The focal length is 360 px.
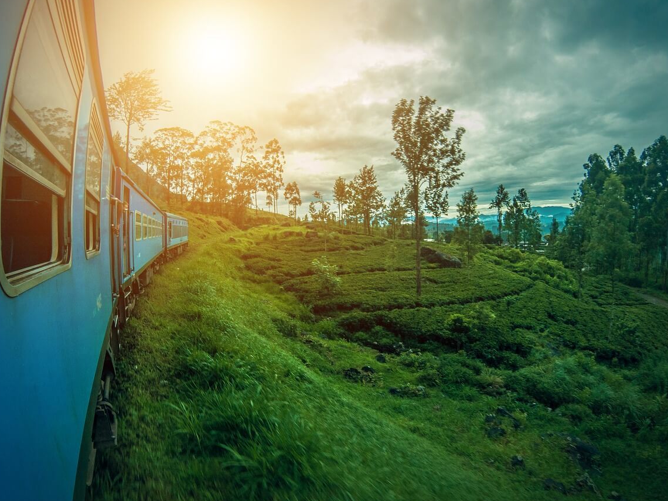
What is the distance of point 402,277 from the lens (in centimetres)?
2475

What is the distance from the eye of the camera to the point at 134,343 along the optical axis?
6472 mm

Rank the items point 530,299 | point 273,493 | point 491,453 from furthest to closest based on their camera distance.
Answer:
point 530,299, point 491,453, point 273,493

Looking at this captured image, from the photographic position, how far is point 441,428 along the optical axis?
7.75 metres

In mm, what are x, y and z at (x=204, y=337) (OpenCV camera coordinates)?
(-2468, 1650, 6703)

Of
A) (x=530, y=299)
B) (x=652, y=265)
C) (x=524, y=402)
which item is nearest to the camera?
(x=524, y=402)

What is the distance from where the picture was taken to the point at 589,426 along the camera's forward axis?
917cm

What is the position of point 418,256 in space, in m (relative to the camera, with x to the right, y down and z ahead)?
(4.35, 0.32, 18.79)

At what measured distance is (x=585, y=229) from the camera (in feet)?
86.7

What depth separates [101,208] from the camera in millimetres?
4392

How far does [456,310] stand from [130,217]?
14.6m

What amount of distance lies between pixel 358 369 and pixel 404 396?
156cm

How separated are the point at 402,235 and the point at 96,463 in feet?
212

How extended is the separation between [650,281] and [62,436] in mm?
55909

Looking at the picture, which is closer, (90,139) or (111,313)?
(90,139)

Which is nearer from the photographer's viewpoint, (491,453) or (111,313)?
(111,313)

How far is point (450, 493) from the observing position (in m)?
4.18

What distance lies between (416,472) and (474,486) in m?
0.98

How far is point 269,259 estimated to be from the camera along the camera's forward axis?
90.2 ft

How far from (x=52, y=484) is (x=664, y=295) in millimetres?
51283

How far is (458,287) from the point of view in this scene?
77.0 ft

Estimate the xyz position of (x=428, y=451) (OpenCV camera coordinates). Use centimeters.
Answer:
(149, 318, 579)

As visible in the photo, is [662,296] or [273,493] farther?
[662,296]
